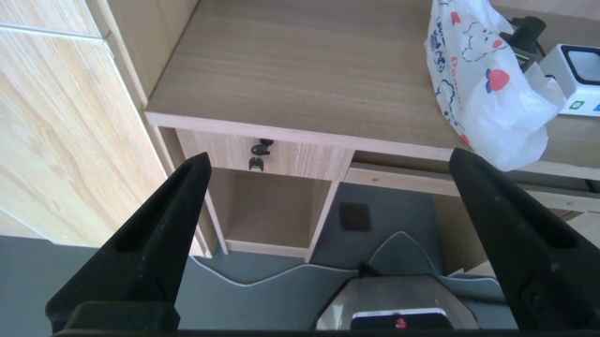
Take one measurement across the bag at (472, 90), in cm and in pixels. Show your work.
Real size: about 12.9 cm
Edges: (442, 114), (515, 56)
Size in the image = sqrt((515 - 442)^2 + (114 - 56)^2) = 93 px
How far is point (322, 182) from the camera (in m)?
0.759
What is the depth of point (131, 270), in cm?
7.6
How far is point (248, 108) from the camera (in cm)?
46.4
